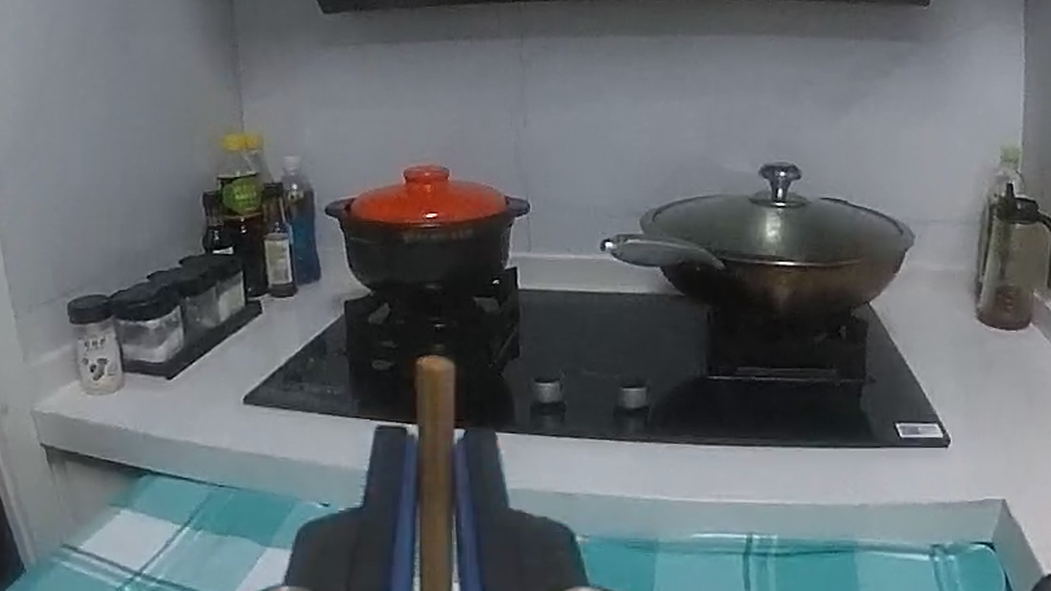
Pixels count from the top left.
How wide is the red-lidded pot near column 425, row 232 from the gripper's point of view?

around 0.204 m

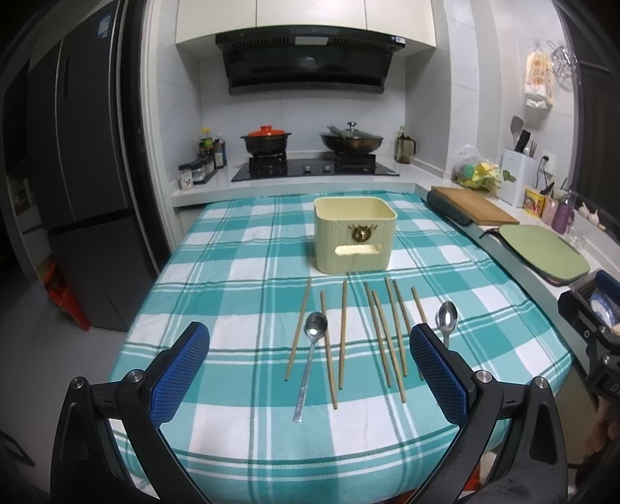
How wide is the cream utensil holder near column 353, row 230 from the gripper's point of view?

around 0.159 m

